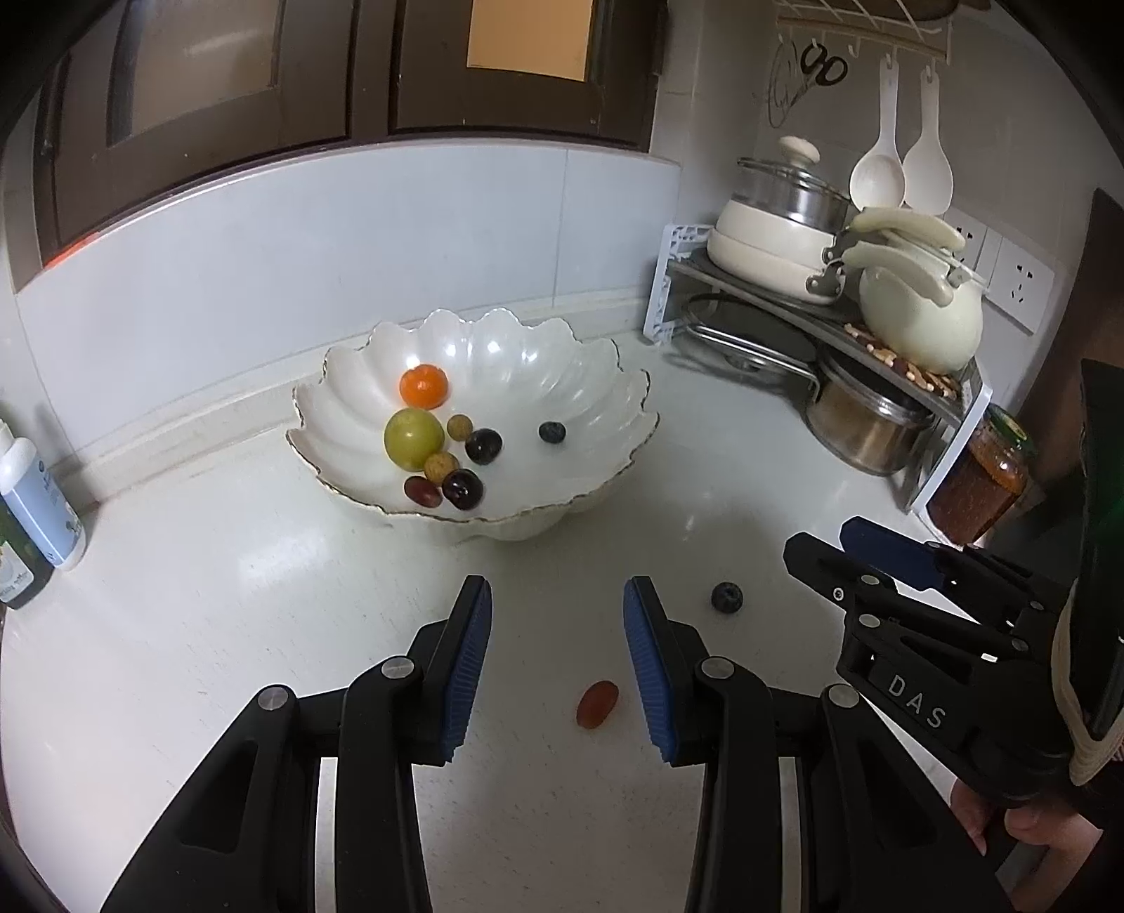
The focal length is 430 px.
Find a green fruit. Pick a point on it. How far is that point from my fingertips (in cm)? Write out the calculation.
Where the fingertips would meet: at (556, 590), depth ≈ 13.1 cm
Green fruit: at (415, 435), depth ≈ 30.8 cm
Forward = object depth - fingertip depth = 30.8 - 13.1 = 17.7 cm
Right of the fingertips ≈ -10.5 cm
Down from the fingertips ≈ -6.6 cm
Straight-line distance = sqrt(forward^2 + right^2 + down^2) = sqrt(17.7^2 + (-10.5)^2 + (-6.6)^2) = 21.6 cm
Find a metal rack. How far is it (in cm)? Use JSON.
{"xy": [685, 258], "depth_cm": 46.7}
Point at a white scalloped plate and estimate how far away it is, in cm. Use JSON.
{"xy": [517, 378], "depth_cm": 42.3}
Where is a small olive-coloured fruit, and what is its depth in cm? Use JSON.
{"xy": [439, 464], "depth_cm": 30.6}
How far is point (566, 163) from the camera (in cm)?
37.9
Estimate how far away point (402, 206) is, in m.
0.33
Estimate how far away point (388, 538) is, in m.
0.29
